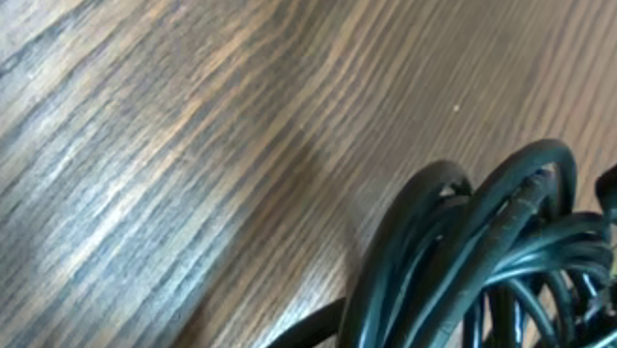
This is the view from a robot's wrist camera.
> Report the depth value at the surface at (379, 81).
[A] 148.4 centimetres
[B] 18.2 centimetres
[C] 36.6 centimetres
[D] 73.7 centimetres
B
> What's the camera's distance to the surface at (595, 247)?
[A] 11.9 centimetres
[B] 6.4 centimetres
A
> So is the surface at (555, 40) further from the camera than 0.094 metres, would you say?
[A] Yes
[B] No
A
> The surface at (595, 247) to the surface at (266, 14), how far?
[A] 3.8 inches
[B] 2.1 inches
A
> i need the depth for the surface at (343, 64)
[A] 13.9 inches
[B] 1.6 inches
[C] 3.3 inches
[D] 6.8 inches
D
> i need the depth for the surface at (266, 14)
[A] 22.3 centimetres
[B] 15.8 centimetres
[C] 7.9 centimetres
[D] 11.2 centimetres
B
